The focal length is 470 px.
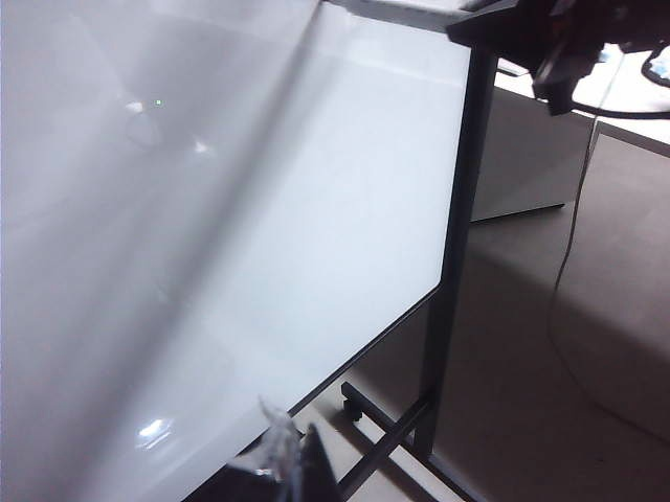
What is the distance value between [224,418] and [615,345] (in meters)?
1.342

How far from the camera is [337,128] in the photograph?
1.333 feet

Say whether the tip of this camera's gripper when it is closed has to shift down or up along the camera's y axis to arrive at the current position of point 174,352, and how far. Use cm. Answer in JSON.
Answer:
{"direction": "down", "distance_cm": 4.5}

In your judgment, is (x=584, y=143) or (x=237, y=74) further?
(x=584, y=143)

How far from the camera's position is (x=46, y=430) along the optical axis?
336mm

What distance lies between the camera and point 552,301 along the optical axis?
5.183 feet

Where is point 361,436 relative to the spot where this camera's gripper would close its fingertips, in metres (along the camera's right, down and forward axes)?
(0.056, 0.451, 1.166)

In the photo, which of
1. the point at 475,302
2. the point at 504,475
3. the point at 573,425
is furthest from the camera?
the point at 475,302

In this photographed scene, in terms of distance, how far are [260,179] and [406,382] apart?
111.0 cm

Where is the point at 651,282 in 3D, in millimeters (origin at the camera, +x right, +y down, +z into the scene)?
(1044, 104, 1621)

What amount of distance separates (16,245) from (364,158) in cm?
28.9

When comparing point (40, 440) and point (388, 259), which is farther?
point (388, 259)

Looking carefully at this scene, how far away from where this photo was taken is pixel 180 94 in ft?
0.962

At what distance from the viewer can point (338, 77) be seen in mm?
381

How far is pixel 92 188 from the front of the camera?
0.282 meters

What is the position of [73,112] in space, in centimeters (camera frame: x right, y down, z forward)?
(-14.5, -7.5, 25.6)

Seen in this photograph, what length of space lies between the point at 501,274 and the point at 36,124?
1614 mm

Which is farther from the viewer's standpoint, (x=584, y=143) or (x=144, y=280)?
(x=584, y=143)

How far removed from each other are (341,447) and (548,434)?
0.536m

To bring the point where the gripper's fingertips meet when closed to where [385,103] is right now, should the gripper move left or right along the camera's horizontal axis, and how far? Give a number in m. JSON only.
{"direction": "right", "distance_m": 0.048}

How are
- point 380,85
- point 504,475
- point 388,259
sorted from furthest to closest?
point 504,475
point 388,259
point 380,85

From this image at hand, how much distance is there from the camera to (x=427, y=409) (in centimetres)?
96.9

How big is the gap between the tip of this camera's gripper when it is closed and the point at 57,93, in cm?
23.8

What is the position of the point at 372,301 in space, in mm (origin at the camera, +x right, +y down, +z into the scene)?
(35, 62, 597)

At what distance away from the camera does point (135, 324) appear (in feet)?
1.146

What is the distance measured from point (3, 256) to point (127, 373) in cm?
13.7

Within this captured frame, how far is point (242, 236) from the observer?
0.384 metres
